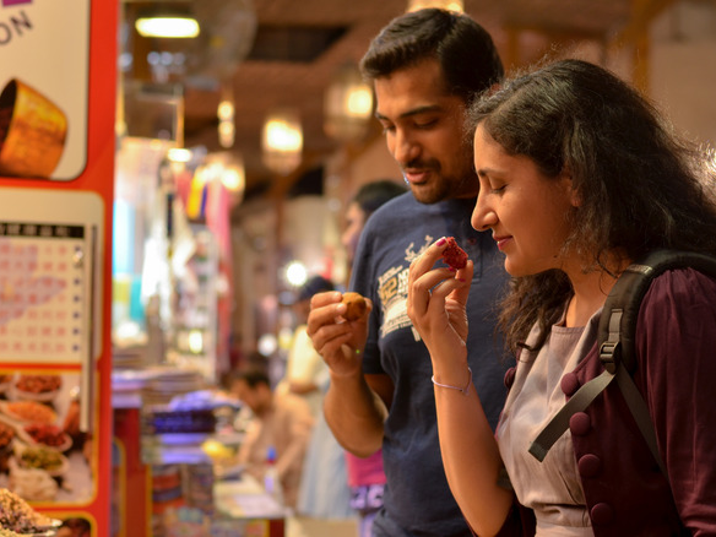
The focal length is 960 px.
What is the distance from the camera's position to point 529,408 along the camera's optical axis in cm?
155

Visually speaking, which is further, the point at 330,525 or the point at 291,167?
the point at 291,167

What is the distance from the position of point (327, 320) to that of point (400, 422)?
276 millimetres

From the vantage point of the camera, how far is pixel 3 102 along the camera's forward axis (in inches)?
92.0

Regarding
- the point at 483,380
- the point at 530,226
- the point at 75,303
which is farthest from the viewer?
the point at 75,303

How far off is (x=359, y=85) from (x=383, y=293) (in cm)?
776

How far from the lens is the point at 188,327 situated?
9.17 metres

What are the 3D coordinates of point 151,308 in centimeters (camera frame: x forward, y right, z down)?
(663, -144, 28)

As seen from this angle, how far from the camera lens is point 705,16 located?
808 cm

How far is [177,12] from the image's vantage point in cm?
591

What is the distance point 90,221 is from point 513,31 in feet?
26.2

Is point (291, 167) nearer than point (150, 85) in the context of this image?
No

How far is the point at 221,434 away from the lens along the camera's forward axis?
256 inches

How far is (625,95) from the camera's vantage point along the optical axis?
1.50 meters

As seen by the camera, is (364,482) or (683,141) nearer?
(683,141)

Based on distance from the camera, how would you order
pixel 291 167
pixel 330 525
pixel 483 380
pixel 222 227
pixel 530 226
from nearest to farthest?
pixel 530 226, pixel 483 380, pixel 330 525, pixel 222 227, pixel 291 167

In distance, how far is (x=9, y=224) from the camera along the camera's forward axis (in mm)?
2331

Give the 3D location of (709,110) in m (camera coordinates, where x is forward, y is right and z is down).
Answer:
(7.96, 2.86, -1.29)

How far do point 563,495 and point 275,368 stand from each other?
2125 cm

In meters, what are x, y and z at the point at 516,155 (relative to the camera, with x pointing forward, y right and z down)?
(1.51, 0.25, -0.18)

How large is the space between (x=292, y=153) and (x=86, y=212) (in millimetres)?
10881

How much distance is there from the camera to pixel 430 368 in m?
2.01

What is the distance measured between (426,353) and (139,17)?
4.60 metres
